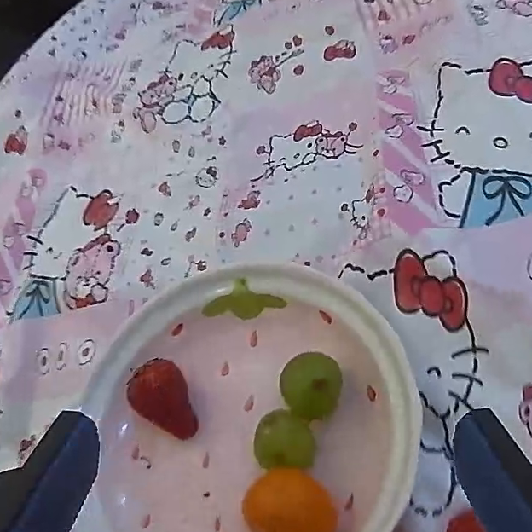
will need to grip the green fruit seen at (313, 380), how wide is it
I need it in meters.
0.030 m
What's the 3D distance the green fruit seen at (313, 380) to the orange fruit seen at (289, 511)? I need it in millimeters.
64 mm
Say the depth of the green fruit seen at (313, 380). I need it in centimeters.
24.4 cm
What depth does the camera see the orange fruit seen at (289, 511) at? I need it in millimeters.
207 mm
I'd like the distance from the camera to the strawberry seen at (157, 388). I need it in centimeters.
27.7 cm
